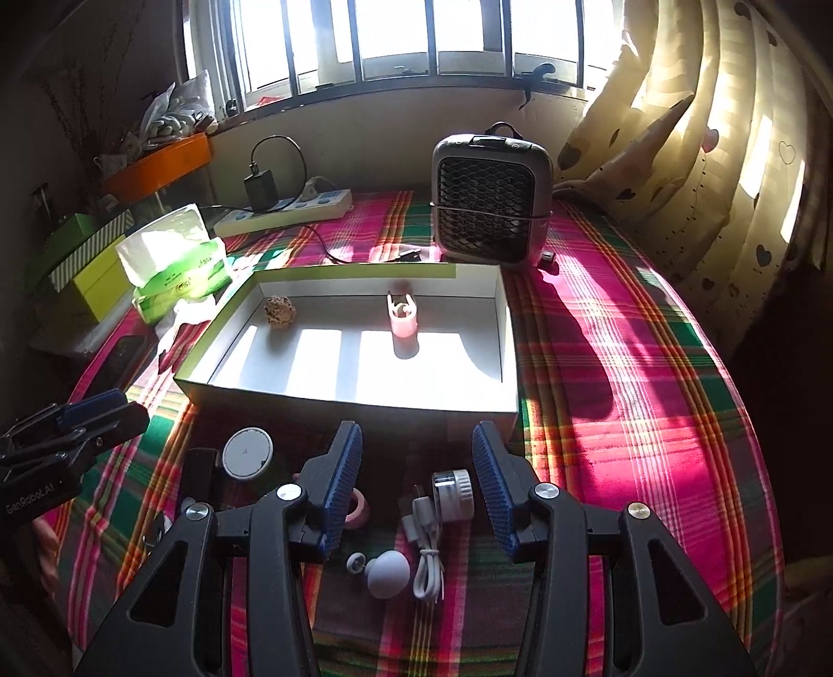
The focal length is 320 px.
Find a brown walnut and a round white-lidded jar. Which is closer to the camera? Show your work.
Brown walnut: pixel (280, 311), depth ≈ 25.7 cm
Round white-lidded jar: pixel (247, 452), depth ≈ 15.8 cm
Depths: 15.8 < 25.7
Closer: round white-lidded jar
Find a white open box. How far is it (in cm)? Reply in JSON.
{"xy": [512, 359], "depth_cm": 18.8}
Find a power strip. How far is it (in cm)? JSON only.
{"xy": [283, 212], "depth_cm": 45.3}
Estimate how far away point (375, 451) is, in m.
0.19
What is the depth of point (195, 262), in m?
0.33
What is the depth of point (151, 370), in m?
0.26
